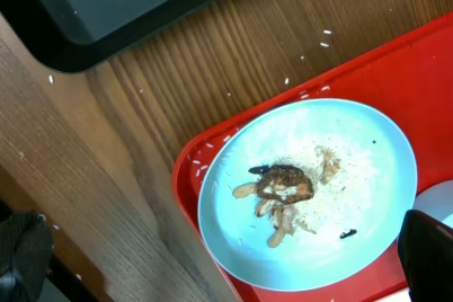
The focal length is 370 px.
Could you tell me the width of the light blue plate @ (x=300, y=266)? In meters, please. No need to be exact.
0.18 m or so.
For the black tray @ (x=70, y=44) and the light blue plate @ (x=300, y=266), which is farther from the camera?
The light blue plate, I'd say.
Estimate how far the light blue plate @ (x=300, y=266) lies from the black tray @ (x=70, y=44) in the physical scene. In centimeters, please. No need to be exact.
That's roughly 27 cm.
